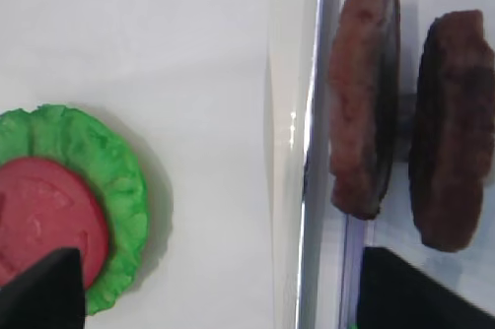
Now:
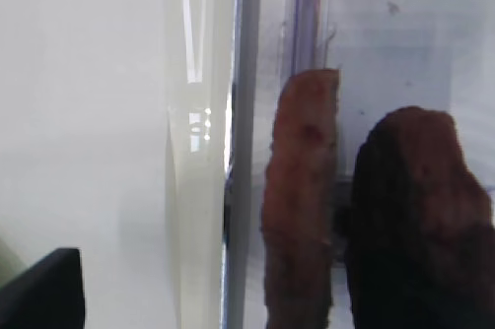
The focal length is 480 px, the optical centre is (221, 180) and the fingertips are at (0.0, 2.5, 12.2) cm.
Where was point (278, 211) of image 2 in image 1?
[338, 65]
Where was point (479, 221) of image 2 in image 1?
[481, 65]
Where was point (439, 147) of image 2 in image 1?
[463, 26]
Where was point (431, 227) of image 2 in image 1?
[445, 68]
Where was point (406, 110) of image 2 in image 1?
[449, 14]
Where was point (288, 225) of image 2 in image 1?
[343, 73]
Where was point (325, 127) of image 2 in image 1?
[375, 10]
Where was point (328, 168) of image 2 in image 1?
[374, 38]
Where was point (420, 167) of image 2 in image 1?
[445, 38]
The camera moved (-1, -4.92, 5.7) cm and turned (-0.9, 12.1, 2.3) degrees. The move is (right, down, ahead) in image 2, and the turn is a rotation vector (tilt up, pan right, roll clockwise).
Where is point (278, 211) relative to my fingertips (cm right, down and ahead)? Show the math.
Match in image 1: (338, 65)
Lens distortion: small
Without the rotation = (338, 65) rotated by (0.9, -12.1, -2.3) degrees = (230, 58)
Disparity in y = 58 - 211 = -153 px
Pixels from centre = 58 - 180 = -122 px
Depth = (focal length · move down - pixels from centre · move ahead) / disparity = (480 · (-4.92) - (-122) · 5.7) / (-153) = (-2361.6 - (-695.4)) / (-153) = -1666.2 / (-153) = 10.9 cm
Right of the camera = (x - centre x) · depth / focal length = (278 - 221) · 10.9 / 480 = 1.3 cm
Down from the camera = (y - centre y) · depth / focal length = (211 - 180) · 10.9 / 480 = 0.7 cm
Offset = (right, down, depth) - fingertips = (1.3, 0.7, 10.9) - (0.0, 2.5, 12.2) = (1.3, -1.8, -1.3) cm
Between the fingers? no
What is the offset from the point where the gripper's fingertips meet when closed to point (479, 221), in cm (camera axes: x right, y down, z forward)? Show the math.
Match in image 1: (481, 65)
Lens distortion: small
Without the rotation = (481, 65) rotated by (0.9, -12.1, -2.3) degrees = (358, 59)
Disparity in y = 59 - 221 = -162 px
Pixels from centre = 59 - 180 = -121 px
Depth = (focal length · move down - pixels from centre · move ahead) / disparity = (480 · (-4.92) - (-121) · 5.7) / (-162) = (-2361.6 - (-689.7)) / (-162) = -1671.9 / (-162) = 10.3 cm
Right of the camera = (x - centre x) · depth / focal length = (479 - 221) · 10.3 / 480 = 5.5 cm
Down from the camera = (y - centre y) · depth / focal length = (221 - 180) · 10.3 / 480 = 0.9 cm
Offset = (right, down, depth) - fingertips = (5.5, 0.9, 10.3) - (0.0, 2.5, 12.2) = (5.5, -1.6, -1.9) cm
Between the fingers? no
